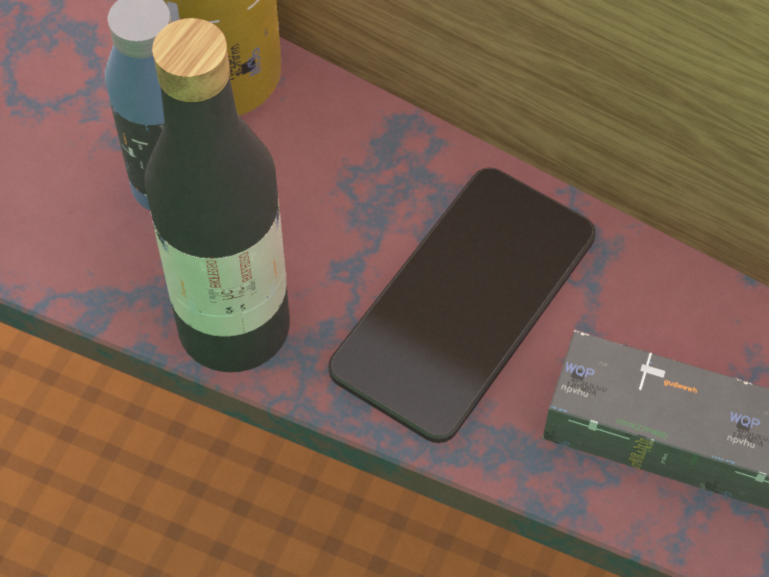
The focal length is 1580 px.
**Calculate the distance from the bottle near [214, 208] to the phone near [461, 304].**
18.6 cm

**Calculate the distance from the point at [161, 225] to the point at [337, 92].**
22.7 cm

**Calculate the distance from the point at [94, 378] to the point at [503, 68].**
84.8 cm

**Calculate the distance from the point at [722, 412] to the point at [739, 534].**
6.2 cm

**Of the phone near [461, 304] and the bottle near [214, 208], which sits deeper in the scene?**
the phone

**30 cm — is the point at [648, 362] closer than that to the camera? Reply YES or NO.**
NO

